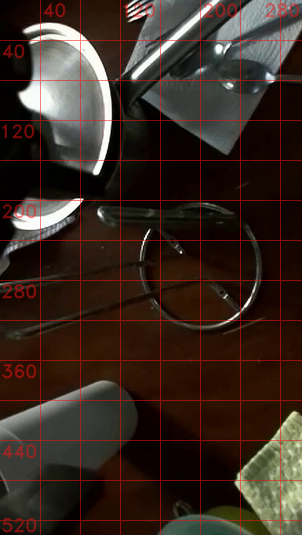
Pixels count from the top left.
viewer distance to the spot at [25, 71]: 106 millimeters
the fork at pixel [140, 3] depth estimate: 493 millimeters
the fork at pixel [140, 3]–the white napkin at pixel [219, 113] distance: 148 millimeters
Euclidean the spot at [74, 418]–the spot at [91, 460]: 40 millimeters
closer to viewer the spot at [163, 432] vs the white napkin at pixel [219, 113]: The white napkin at pixel [219, 113]
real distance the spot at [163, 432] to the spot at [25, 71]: 484 millimeters
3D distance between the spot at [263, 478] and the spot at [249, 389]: 79 millimeters
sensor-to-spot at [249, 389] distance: 487 millimeters
